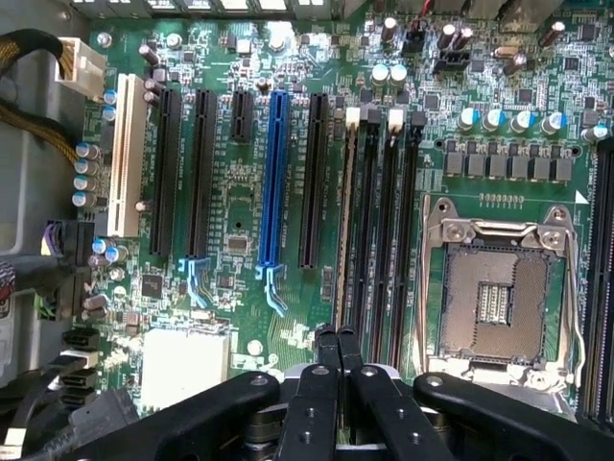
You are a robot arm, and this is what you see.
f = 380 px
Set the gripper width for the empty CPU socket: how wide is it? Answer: about 1.9 in
